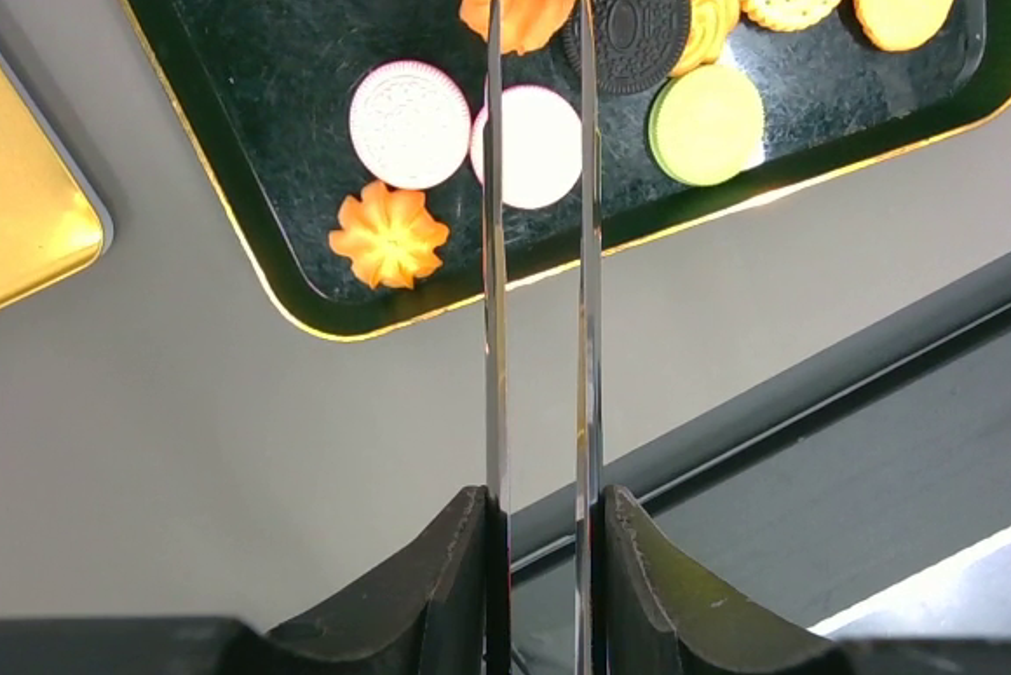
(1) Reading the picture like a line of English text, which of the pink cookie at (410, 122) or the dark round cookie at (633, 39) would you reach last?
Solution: the dark round cookie
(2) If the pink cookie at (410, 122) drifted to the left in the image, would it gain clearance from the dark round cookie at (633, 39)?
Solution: yes
